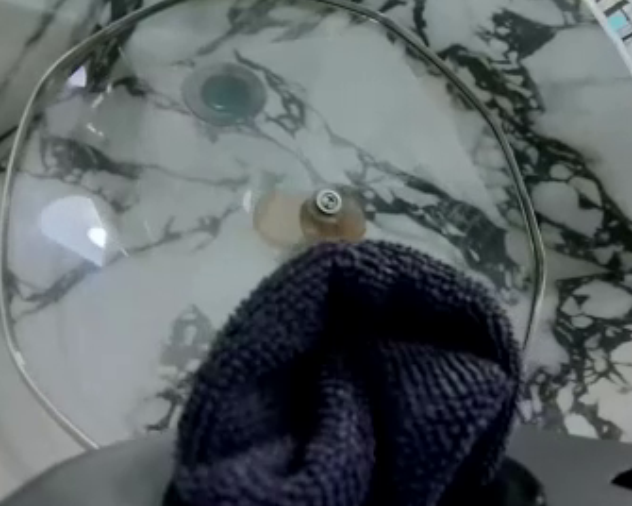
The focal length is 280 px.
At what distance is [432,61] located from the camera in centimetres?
23.4

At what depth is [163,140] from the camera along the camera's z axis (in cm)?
17.0

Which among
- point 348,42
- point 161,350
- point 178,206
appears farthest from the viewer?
point 348,42

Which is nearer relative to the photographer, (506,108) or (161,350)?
(161,350)

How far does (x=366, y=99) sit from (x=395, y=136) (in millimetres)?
42

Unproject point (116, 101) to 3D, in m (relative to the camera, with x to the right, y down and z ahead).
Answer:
(-0.140, -0.104, 0.164)

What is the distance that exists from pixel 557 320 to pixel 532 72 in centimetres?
20.0

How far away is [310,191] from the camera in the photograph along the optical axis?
0.195 m

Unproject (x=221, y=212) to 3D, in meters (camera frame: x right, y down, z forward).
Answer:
(-0.058, -0.025, 0.172)

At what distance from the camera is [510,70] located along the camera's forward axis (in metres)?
0.181

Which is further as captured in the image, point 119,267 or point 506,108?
point 506,108

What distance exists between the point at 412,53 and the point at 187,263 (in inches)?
11.28

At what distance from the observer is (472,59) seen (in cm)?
20.2

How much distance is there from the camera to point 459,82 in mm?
223

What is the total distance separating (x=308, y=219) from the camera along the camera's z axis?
180 millimetres

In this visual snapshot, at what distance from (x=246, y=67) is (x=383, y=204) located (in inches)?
6.08

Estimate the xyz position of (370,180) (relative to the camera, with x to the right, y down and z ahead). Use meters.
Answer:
(0.042, -0.056, 0.213)

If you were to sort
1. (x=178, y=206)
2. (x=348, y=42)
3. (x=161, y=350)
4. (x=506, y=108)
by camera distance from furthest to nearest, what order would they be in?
(x=348, y=42)
(x=506, y=108)
(x=178, y=206)
(x=161, y=350)

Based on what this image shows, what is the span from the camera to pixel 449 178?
240mm

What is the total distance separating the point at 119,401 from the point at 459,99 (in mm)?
348

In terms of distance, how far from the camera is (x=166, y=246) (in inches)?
6.20

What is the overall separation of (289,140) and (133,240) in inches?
4.83

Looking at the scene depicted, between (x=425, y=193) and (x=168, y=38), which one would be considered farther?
(x=425, y=193)
